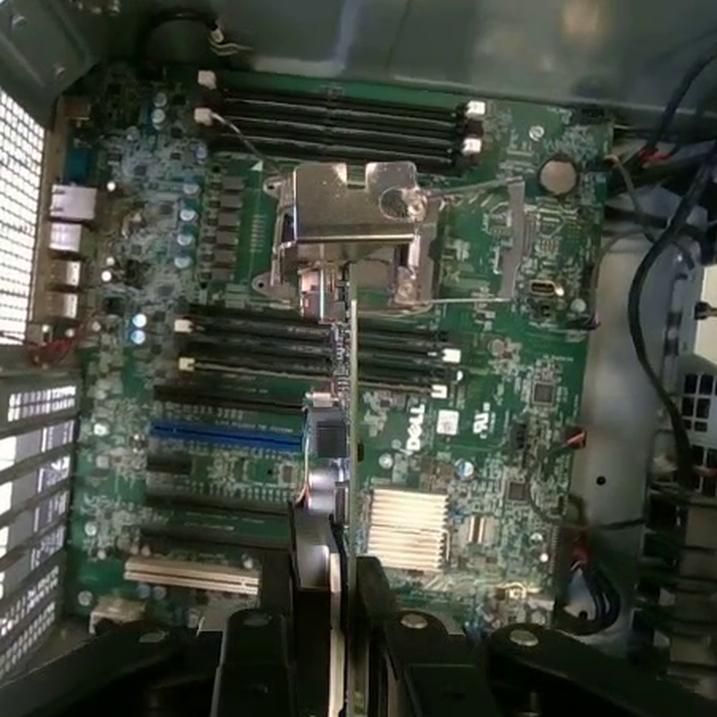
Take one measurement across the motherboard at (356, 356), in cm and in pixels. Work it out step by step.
Physical span ≈ 28.4 cm
Edges: (81, 341), (581, 369)
Span in the image = √((581 - 81)² + (369 - 341)²) = 501 px
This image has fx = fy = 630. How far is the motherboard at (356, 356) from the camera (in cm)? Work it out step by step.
Depth = focal length × physical span / span in the image = 630 × 28.4 / 501 = 35.7 cm
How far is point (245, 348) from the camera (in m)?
0.352
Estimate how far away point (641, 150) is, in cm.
34.1
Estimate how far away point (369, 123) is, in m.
0.346
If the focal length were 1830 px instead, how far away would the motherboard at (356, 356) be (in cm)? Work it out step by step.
Depth = focal length × physical span / span in the image = 1830 × 28.4 / 501 = 103.7 cm
